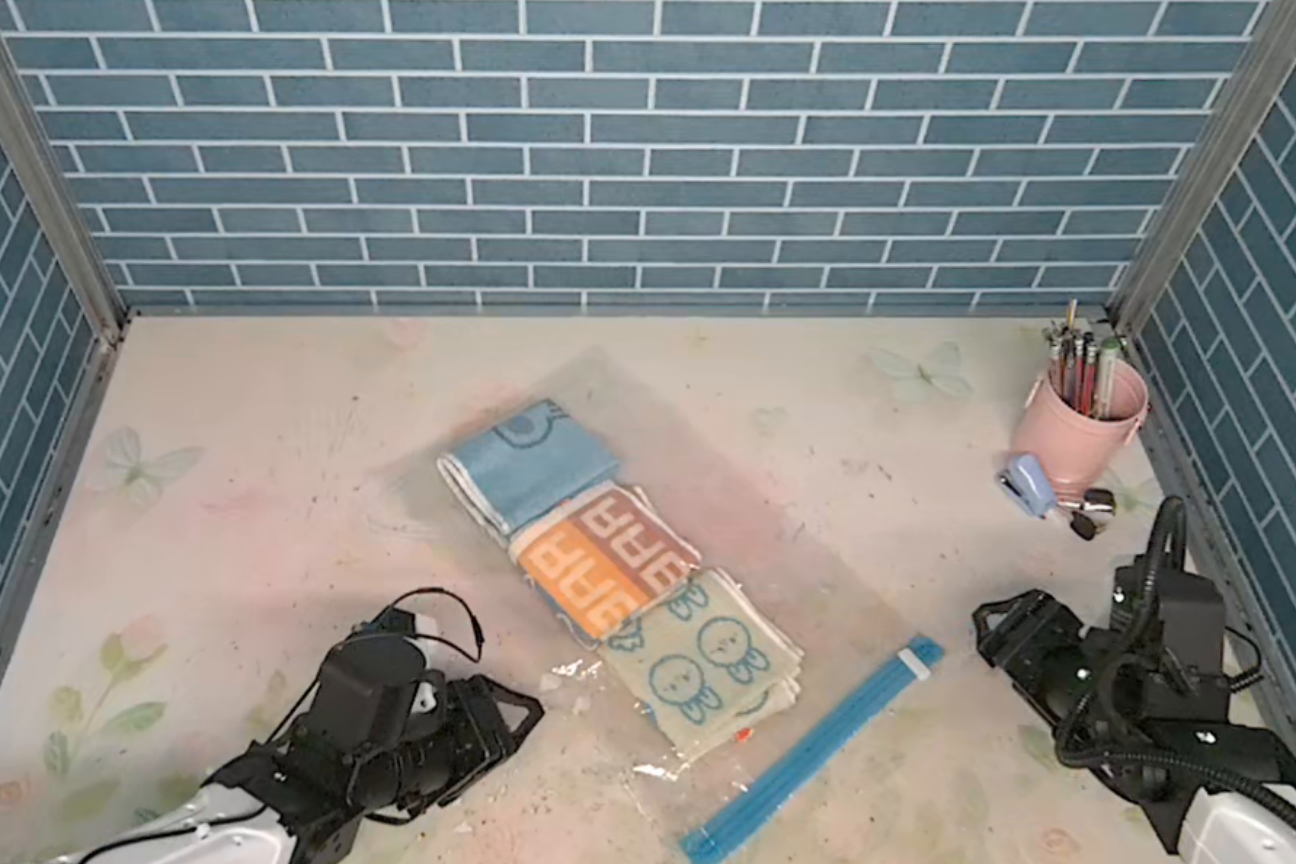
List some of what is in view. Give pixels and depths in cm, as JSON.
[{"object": "pale green bunny towel", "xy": [704, 665], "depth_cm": 93.5}, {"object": "orange white folded towel", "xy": [600, 566], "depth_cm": 97.6}, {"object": "clear vacuum bag blue zipper", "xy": [720, 645], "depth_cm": 94.7}, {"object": "small metal binder clip", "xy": [1096, 501], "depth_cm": 107.0}, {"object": "small blue white eraser", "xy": [1024, 479], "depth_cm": 105.2}, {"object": "pink pen cup", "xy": [1078, 421], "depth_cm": 100.8}]
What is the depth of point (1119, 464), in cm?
108.5
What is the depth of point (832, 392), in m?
1.176
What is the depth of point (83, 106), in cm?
105.6
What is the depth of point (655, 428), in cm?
113.5
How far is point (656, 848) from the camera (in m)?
0.860
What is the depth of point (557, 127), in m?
1.078
